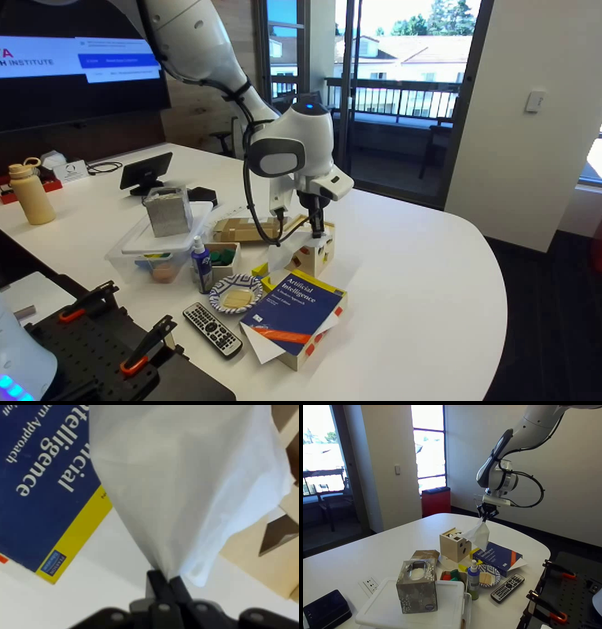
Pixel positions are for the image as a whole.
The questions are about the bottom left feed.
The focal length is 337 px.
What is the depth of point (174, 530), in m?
0.158
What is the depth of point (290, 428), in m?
0.245
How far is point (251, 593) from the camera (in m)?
0.445
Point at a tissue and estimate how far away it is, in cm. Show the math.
Location: (190, 472)
Endpoints: (104, 488), (290, 488)
Apparent span = 290 - 104 = 186 px
True span ≈ 8.8 cm
Depth = focal length × true span / apparent span = 337 × 8.8 / 186 = 15.9 cm
